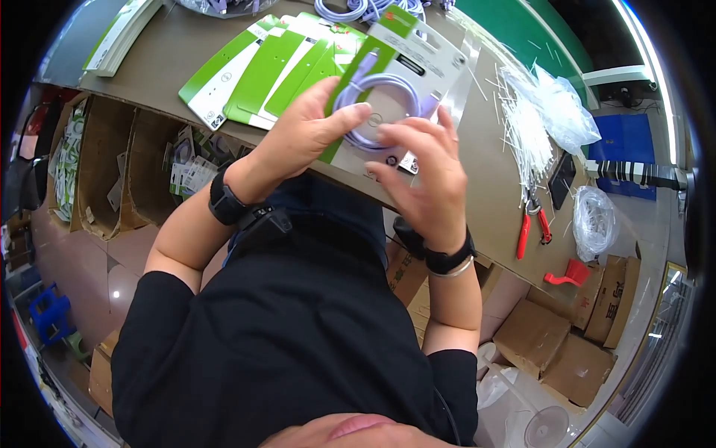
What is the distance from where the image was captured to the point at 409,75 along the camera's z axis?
7.04 inches

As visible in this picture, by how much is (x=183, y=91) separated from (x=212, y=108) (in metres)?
0.06

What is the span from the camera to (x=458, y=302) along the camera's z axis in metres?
0.27

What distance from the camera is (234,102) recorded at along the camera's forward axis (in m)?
0.23

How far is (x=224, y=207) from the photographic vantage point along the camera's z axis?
0.649 ft

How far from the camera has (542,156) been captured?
1.050 ft

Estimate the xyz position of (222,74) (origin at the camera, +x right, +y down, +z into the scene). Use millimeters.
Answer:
(-173, -204, 217)

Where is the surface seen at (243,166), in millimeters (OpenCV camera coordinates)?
(-101, -57, 189)

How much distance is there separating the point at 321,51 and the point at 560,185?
55.6cm

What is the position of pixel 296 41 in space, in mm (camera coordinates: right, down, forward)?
(-75, -248, 223)

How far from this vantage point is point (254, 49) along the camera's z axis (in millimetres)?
218

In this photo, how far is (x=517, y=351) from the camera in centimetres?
113.8

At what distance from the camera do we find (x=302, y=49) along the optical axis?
228mm

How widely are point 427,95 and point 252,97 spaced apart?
0.20 metres

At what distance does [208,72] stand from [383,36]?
23.5 centimetres

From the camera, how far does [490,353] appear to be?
140.1cm
